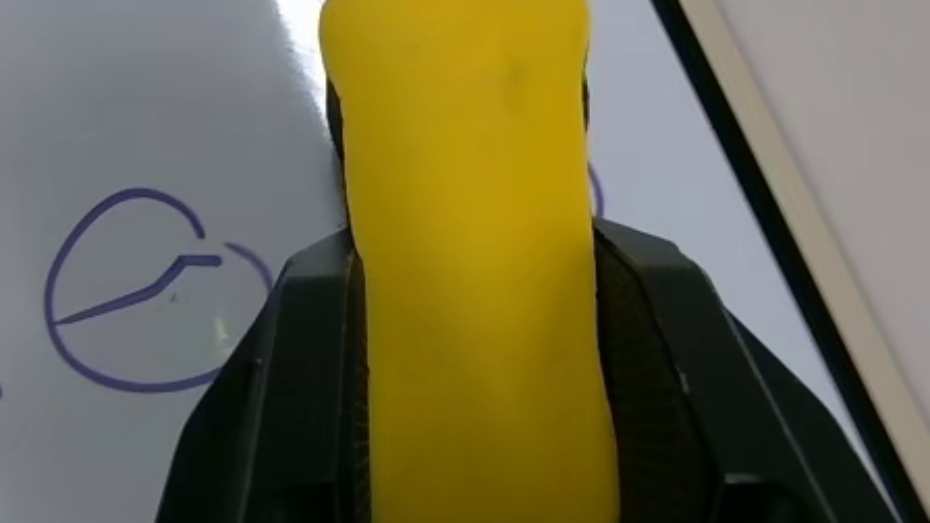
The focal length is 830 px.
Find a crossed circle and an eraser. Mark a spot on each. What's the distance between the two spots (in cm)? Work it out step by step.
Crossed circle: pixel (138, 295), depth ~ 12.5 cm
Eraser: pixel (468, 250), depth ~ 8.9 cm
Offset across the image ~ 4.8 cm
Depth offset = 12.5 - 8.9 = 3.6 cm
Straight-line distance = sqrt(offset across the image**2 + depth offset**2) = sqrt(4.8**2 + 3.6**2) = 6.0 cm
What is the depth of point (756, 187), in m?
0.132
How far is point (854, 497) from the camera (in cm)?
6.2
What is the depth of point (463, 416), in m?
0.085
